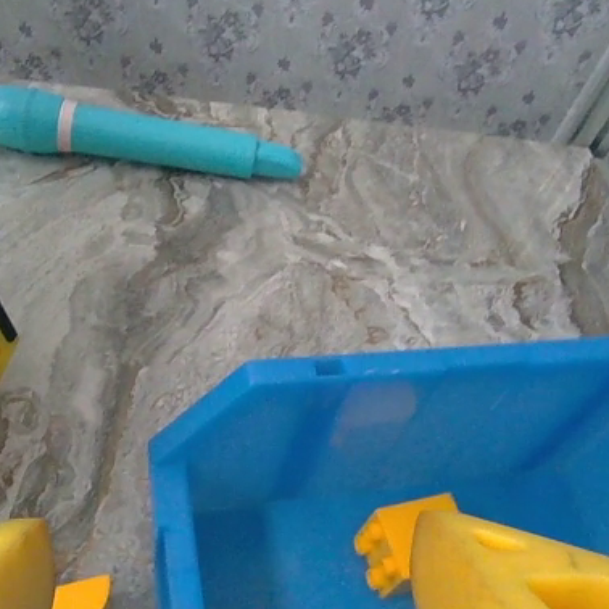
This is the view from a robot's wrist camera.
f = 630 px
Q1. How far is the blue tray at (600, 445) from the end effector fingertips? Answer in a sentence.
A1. The distance from the fingertips to the blue tray at (600, 445) is 28.5cm.

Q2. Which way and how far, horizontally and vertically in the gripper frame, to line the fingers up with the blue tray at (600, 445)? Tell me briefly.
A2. Move 18.4cm to the right and 12.1cm down.

